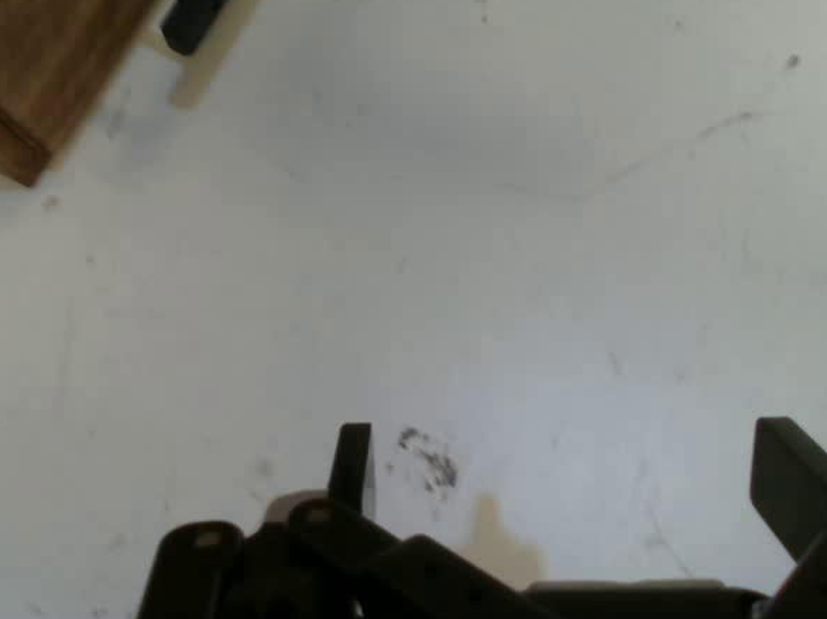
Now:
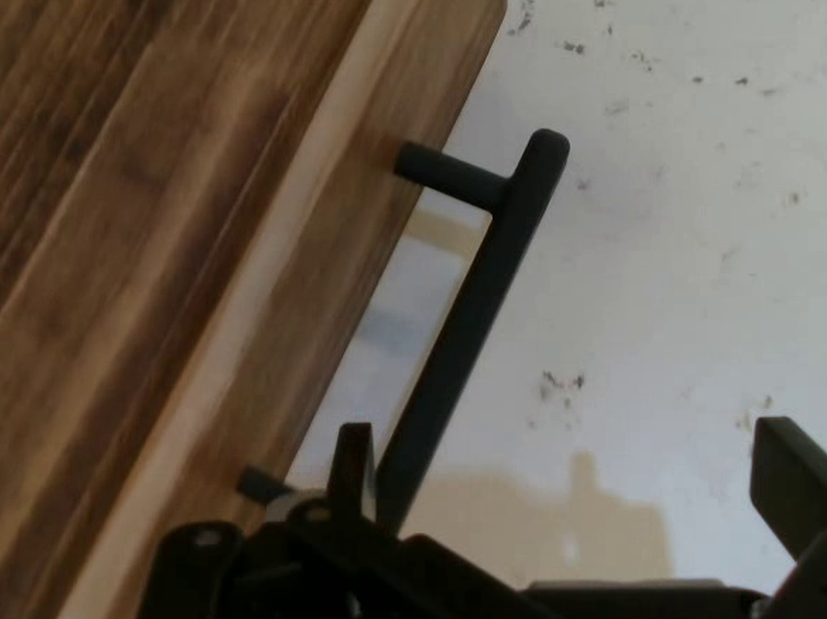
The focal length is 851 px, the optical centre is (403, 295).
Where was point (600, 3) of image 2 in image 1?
out of view
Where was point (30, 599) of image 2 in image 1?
out of view
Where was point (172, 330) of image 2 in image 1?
out of view
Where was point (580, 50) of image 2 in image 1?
out of view
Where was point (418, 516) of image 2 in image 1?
[247, 53]
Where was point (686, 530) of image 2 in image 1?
[435, 68]
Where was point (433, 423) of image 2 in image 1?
out of view
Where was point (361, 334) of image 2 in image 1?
out of view
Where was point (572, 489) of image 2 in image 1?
[360, 40]
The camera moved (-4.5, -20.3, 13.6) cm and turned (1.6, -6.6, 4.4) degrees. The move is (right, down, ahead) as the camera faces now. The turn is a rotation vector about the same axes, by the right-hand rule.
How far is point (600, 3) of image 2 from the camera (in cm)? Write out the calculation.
Match in image 1: out of view, so can't triangulate
Estimated depth ≈ 38.4 cm
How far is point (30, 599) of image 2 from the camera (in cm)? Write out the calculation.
Match in image 1: out of view, so can't triangulate
Estimated depth ≈ 22.6 cm
